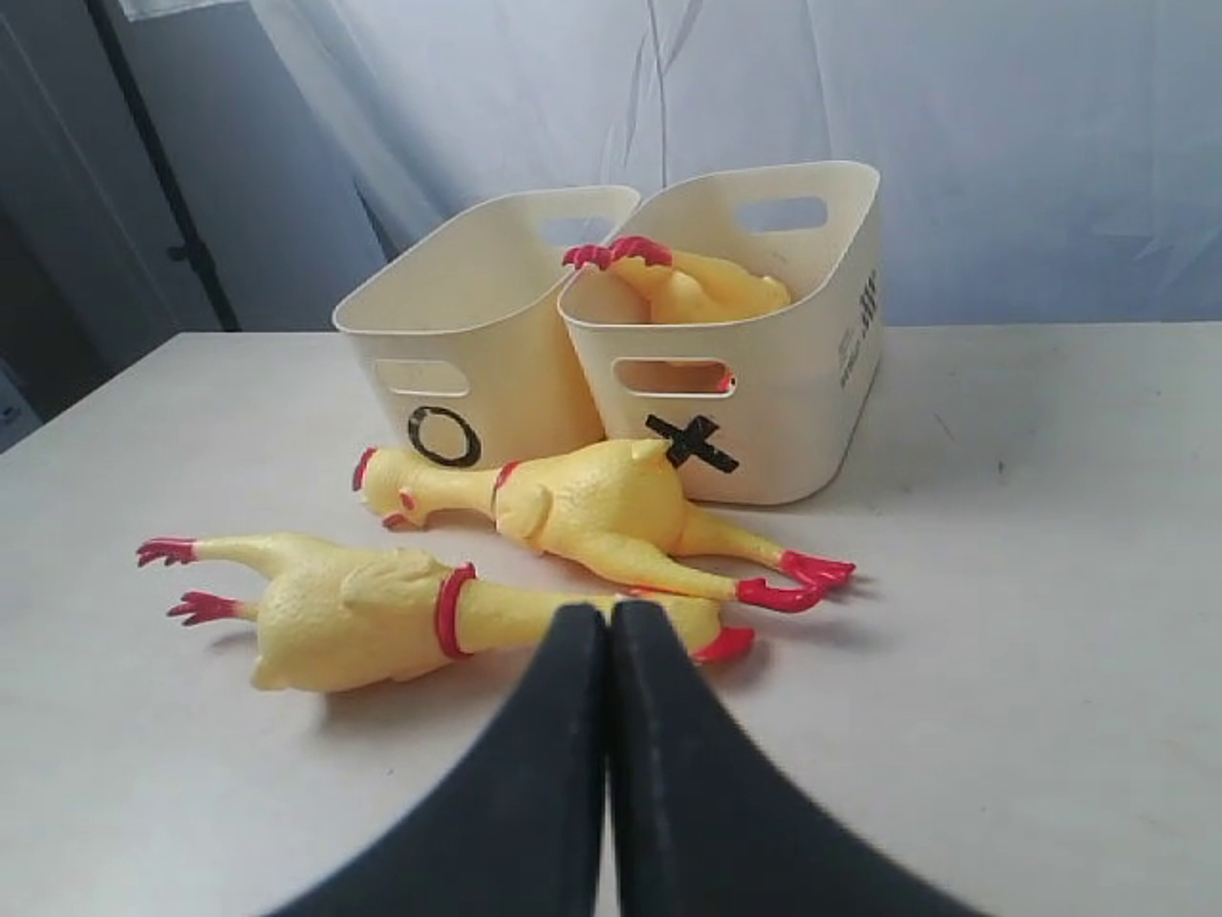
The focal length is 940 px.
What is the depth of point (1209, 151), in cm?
71.5
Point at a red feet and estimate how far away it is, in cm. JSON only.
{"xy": [159, 549], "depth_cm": 57.1}
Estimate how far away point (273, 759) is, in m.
0.53
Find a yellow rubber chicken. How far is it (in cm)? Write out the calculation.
Pixel: (604, 505)
Endpoints: (595, 572), (617, 440)
Apparent size = √((617 - 595)² + (572 - 440)²) = 134 px
Actual size ≈ 8.0 cm
Depth = focal length × actual size / apparent size = 940 × 8.0 / 134 = 56.1 cm
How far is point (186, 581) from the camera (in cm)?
70.7
